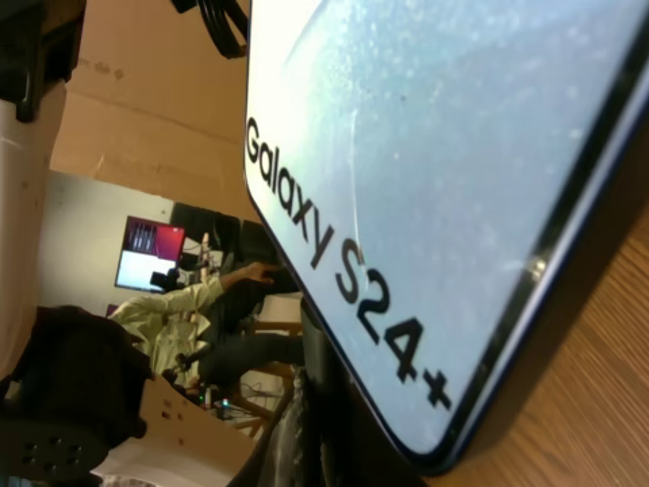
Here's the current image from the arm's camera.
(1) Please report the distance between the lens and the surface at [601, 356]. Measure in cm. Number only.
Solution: 32.0
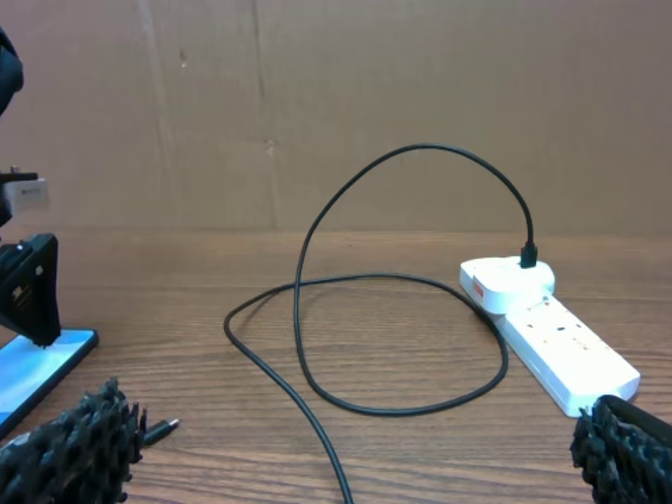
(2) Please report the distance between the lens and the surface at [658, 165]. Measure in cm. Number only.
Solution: 53.6
